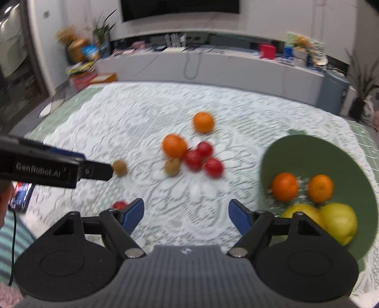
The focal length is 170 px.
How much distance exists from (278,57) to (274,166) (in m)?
1.563

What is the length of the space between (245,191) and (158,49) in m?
1.717

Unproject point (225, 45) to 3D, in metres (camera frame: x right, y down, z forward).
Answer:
(0.383, -1.136, 1.464)

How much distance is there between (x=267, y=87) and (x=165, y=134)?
136.2cm

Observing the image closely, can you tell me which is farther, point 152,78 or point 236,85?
point 152,78

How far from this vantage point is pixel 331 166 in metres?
0.213

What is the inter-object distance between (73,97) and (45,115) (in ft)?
2.500

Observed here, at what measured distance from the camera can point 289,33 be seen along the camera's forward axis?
43.03 inches

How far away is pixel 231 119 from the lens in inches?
15.55

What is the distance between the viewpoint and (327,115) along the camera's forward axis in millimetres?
413

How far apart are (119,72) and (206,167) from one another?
1.883 metres

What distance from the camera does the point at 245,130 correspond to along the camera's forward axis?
0.364 meters

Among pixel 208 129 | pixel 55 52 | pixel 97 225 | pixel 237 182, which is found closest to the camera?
pixel 97 225

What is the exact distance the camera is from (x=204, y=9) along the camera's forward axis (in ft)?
3.733

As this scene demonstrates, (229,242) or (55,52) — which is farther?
(55,52)

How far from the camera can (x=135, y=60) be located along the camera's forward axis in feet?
5.048

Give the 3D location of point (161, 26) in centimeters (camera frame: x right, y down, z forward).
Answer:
(-25.9, -136.3, 142.5)

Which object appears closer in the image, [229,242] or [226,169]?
[229,242]

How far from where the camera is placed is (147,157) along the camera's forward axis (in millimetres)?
321

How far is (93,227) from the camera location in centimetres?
7.6

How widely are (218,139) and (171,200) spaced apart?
0.158m

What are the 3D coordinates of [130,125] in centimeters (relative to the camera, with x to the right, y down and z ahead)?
(-13.2, -8.1, 39.8)

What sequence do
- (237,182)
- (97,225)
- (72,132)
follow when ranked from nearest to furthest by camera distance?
(97,225) → (237,182) → (72,132)
